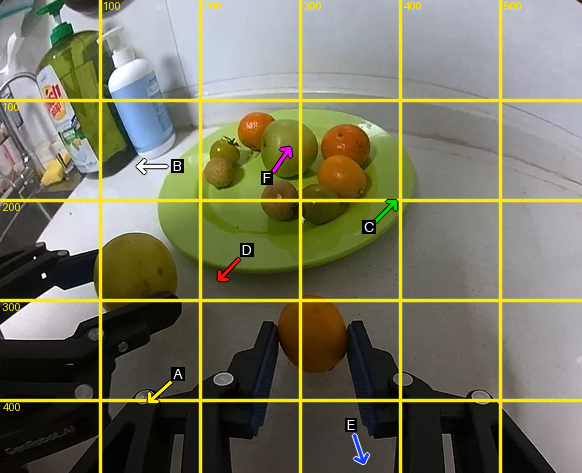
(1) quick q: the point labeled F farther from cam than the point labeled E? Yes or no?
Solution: Yes
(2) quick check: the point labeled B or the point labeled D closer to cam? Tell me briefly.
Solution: It's the point labeled D.
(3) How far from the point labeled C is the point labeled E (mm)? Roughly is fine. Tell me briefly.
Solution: approx 167 millimeters
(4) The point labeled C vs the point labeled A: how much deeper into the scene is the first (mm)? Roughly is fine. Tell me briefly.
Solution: Roughly 118 millimeters.
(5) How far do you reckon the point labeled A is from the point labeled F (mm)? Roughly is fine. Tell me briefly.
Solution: It's about 188 millimeters.
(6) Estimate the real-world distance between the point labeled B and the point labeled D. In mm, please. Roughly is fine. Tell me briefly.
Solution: I'd say 244 millimeters.
